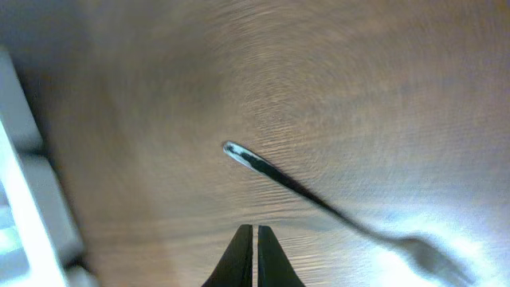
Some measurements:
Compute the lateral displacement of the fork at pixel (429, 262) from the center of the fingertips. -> 125 millimetres right
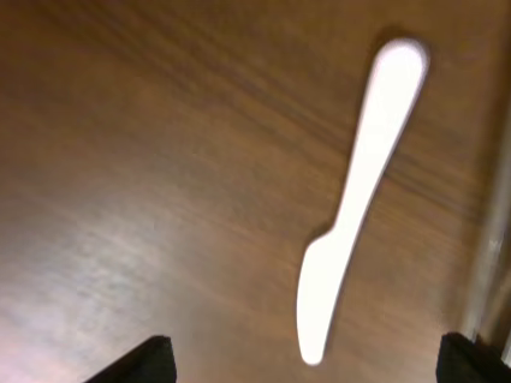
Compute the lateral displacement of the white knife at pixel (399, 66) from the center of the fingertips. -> 42 millimetres right
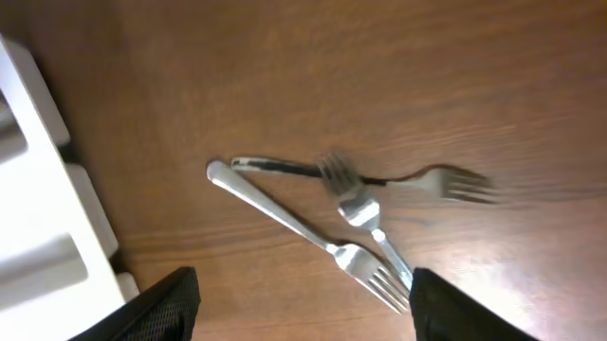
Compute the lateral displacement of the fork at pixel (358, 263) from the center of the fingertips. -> 48 millimetres right
